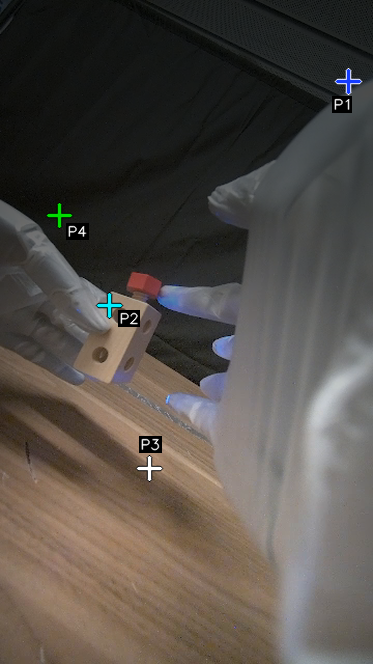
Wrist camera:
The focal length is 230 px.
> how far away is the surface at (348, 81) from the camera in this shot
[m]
1.085 m.
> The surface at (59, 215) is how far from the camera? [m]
0.665 m.
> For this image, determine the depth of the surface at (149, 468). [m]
0.243 m.
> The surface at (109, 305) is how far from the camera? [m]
0.170 m.
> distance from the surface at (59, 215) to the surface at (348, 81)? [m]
1.391 m.
